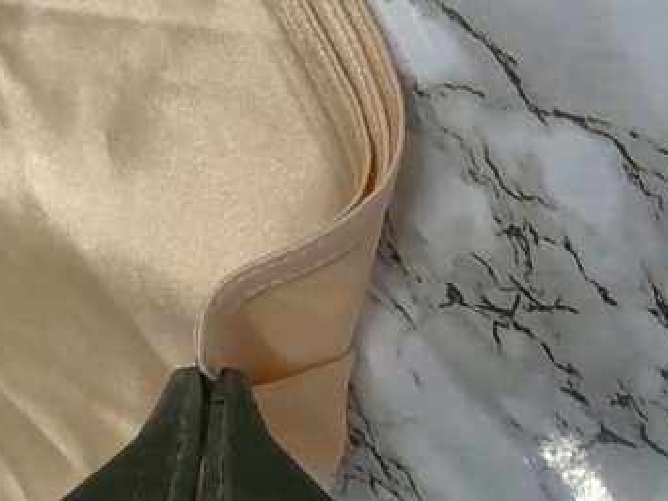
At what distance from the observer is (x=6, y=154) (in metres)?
0.207

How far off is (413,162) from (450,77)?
1.8cm

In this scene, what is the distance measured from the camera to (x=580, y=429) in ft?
0.537

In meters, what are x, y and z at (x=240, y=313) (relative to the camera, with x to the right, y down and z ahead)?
(-0.020, 0.013, 0.159)

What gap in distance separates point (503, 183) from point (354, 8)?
0.047 meters

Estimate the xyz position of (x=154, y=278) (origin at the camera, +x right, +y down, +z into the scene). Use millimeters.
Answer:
(-47, 7, 197)

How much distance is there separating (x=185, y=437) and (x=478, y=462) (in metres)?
0.090

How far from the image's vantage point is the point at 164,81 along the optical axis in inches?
7.19

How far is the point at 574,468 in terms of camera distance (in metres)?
0.166

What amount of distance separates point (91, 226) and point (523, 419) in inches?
4.64

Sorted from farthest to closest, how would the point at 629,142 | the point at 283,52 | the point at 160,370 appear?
the point at 160,370
the point at 283,52
the point at 629,142

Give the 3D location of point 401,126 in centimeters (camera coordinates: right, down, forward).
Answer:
(1.3, -2.5, 16.0)

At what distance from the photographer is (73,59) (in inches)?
7.52

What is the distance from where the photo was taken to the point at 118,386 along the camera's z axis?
0.211 m

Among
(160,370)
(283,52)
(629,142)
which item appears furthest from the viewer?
(160,370)

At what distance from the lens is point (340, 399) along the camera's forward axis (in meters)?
0.179

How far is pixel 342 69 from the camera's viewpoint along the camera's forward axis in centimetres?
16.5

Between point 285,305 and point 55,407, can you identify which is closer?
point 285,305

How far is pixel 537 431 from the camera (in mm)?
168

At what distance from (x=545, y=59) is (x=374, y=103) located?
0.111 ft

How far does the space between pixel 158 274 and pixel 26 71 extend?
6.4 centimetres

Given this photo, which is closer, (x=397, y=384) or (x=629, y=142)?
(x=629, y=142)

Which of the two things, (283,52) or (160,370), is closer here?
(283,52)
